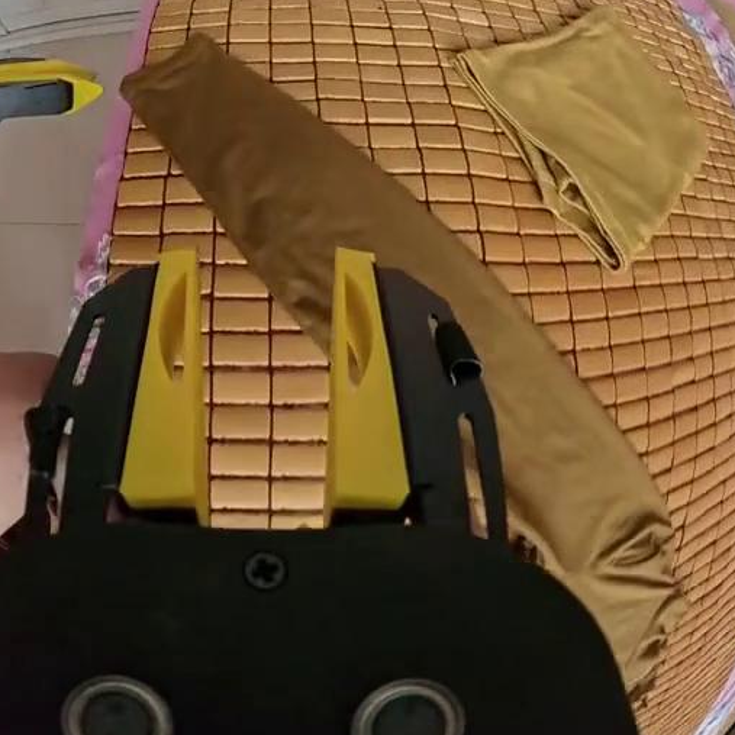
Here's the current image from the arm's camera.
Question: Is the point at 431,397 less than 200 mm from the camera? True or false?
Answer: True

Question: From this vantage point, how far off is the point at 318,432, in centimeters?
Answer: 27.4

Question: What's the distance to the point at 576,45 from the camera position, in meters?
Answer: 0.330

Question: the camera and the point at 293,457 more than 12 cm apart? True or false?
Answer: True

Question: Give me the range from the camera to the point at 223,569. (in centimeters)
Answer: 5.1

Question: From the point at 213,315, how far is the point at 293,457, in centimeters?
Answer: 11.0

